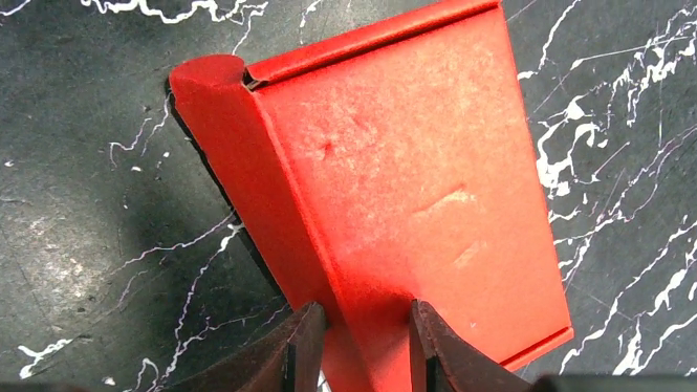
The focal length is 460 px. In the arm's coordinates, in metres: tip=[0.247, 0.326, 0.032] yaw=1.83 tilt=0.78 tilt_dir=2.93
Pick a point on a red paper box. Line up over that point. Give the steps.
Red paper box: at (362, 135)
Where the gripper would land: (362, 309)
Gap right in the image ≈ -0.003 m
Gap up in the image ≈ 0.055 m
Image right, in the arm's axes = (cos(yaw), sin(yaw)) = (cos(1.83), sin(1.83)) = (-0.256, 0.967)
Image up, in the arm's axes = (-sin(yaw), cos(yaw)) = (-0.967, -0.256)
Move = gap right · image right + gap up · image up = -0.003 · (-0.256, 0.967) + 0.055 · (-0.967, -0.256) = (-0.052, -0.017) m
Goal = tip + move = (0.247, 0.326) + (-0.052, -0.017) = (0.195, 0.309) m
Distance to move = √((-0.052)² + (-0.017)²) = 0.055 m
Lined up already (within 0.02 m)? 0.055 ≥ 0.02, so no
